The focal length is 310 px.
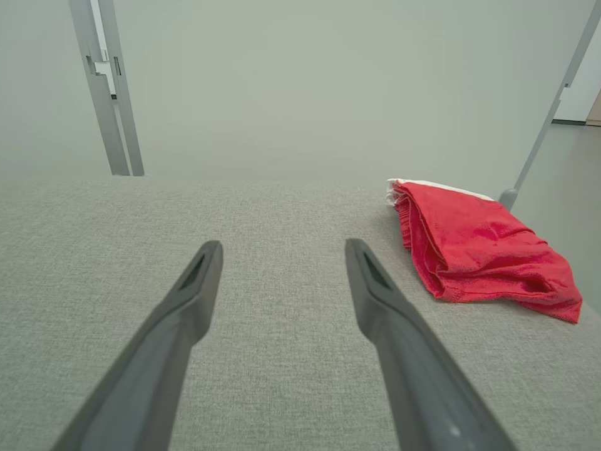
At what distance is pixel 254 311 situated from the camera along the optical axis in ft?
0.779

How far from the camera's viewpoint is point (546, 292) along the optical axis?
0.913ft

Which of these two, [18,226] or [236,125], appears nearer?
[18,226]

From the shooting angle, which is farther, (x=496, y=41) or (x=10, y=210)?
(x=496, y=41)

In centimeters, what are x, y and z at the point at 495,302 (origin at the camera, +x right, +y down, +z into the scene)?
(17.2, 6.8, 28.7)

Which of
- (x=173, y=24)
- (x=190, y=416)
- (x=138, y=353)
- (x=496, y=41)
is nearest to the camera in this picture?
(x=138, y=353)

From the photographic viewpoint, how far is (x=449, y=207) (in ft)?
1.083

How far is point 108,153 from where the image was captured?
0.697m

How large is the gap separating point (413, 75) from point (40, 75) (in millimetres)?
801

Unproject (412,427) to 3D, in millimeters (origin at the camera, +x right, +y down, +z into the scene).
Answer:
(21, 39, 61)

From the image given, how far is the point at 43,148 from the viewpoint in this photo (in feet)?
2.186

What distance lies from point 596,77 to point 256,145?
12.963 feet

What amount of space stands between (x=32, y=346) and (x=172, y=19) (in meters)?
0.628

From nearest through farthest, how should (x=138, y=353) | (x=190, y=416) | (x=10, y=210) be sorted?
(x=138, y=353), (x=190, y=416), (x=10, y=210)

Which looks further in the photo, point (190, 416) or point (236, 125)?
point (236, 125)

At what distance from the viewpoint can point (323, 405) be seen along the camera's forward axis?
0.189 m

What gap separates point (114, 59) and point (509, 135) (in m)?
0.917

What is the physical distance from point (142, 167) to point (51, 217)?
0.454m

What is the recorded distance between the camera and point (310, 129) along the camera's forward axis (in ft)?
2.368

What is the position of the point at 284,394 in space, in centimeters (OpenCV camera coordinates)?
(-1.0, 10.5, 19.0)

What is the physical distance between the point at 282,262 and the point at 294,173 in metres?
0.512

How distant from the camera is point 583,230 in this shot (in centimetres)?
148.1

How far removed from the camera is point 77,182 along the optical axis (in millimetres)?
400
